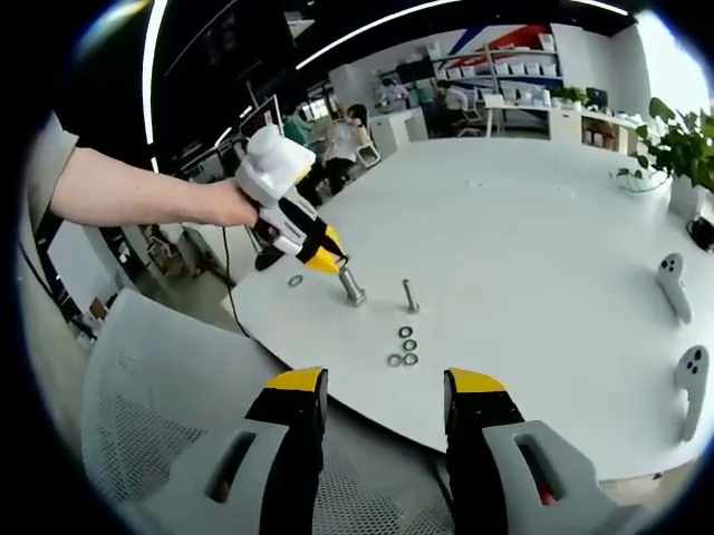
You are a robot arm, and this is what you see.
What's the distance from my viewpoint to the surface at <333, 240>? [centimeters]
The estimated depth of the surface at <333, 240> from the camera is 32.2 centimeters.
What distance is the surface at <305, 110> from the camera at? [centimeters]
The distance between the camera and the surface at <305, 110> comes out to 404.2 centimeters.
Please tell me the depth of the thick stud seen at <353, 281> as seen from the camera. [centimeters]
The thick stud seen at <353, 281> lies at roughly 34.9 centimeters from the camera.
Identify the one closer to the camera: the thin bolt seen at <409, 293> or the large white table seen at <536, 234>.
Comparing how far the thin bolt seen at <409, 293> and the large white table seen at <536, 234> are from the camera, the nearer is the thin bolt.
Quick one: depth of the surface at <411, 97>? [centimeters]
The distance from the camera to the surface at <411, 97> is 316.6 centimeters.
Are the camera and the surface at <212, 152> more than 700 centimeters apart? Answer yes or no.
no
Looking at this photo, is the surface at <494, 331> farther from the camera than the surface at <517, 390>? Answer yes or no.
yes
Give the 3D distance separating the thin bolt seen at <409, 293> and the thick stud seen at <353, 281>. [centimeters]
The real-world distance between the thin bolt seen at <409, 293> and the thick stud seen at <353, 281> is approximately 9.1 centimeters.
